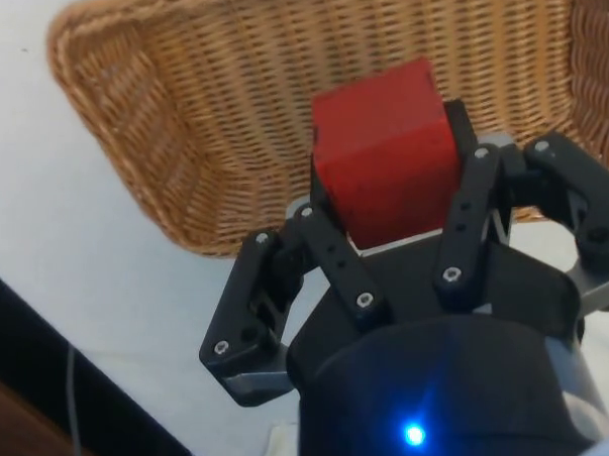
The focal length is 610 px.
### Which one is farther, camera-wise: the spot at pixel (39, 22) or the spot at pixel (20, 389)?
the spot at pixel (20, 389)

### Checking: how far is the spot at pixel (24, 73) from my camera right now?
approximately 41 cm

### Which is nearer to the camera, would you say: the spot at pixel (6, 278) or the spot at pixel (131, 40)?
the spot at pixel (131, 40)

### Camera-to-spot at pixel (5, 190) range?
approximately 48 cm

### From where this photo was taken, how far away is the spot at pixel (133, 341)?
approximately 62 cm

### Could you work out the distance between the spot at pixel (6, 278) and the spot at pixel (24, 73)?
approximately 23 cm

